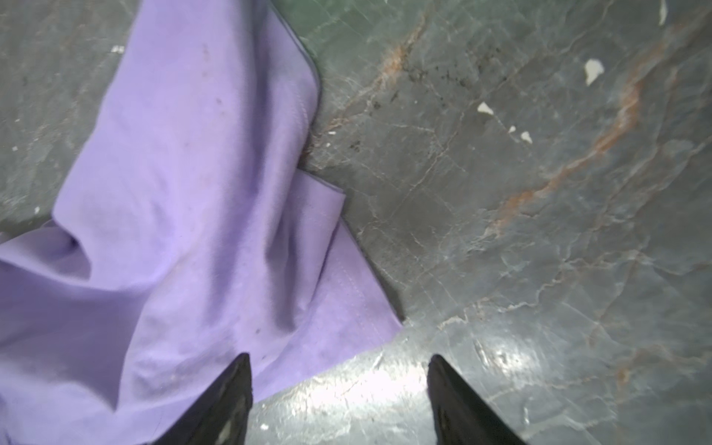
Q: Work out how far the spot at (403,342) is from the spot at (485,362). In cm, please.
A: 4 centimeters
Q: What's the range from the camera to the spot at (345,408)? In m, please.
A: 0.16 meters
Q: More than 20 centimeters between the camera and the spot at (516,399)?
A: no
